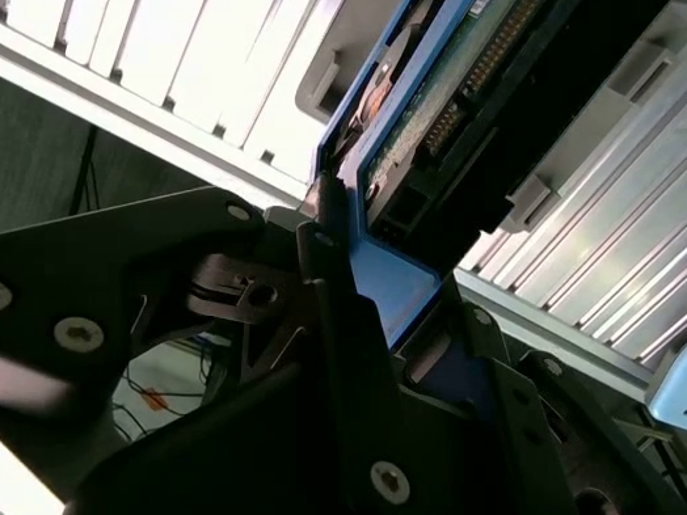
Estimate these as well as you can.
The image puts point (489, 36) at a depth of 11.0 centimeters.
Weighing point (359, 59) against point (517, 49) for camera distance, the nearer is point (517, 49).
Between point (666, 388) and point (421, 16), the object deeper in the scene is point (666, 388).
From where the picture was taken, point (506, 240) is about 43.1 centimeters away.
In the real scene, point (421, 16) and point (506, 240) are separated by 27.6 centimeters, point to point.
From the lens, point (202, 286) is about 10.4 centimeters away.
